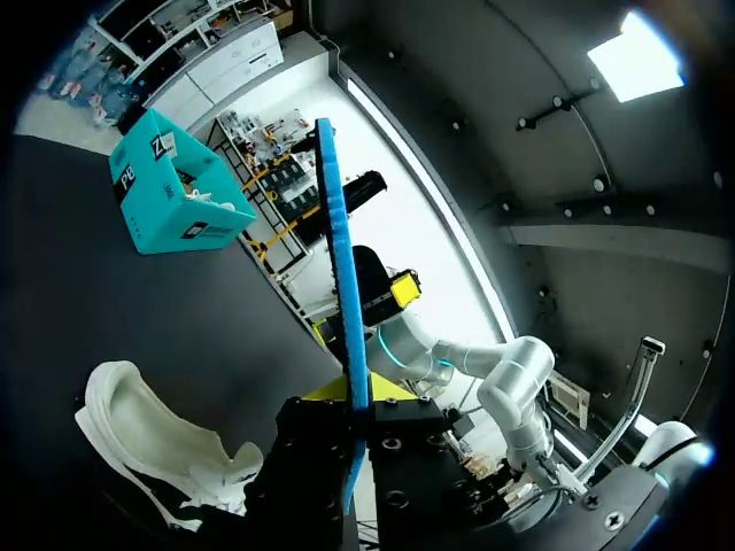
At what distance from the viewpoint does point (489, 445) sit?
389.3cm

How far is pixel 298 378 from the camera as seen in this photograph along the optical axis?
0.641 meters

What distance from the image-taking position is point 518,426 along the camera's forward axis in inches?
15.06

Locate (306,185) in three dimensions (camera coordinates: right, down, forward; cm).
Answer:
(-71.8, -116.8, 272.3)

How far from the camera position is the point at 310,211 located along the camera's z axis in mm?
2386

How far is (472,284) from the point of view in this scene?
3568 mm

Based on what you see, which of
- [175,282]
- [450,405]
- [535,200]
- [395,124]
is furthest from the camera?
[450,405]

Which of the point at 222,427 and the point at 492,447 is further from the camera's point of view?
the point at 492,447

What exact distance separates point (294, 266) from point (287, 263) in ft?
0.340

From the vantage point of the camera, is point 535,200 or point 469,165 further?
point 469,165

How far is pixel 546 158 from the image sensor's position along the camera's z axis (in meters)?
1.707

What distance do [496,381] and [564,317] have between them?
12.470ft

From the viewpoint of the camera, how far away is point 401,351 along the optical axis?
0.475 metres

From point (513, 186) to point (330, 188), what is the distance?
3.268 metres

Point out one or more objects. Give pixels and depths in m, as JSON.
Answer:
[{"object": "insole", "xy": [342, 254], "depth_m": 0.084}]

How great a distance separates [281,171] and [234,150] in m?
0.747

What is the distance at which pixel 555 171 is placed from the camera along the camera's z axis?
1.694 meters

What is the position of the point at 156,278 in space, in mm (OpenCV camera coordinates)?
(-391, -6, 330)
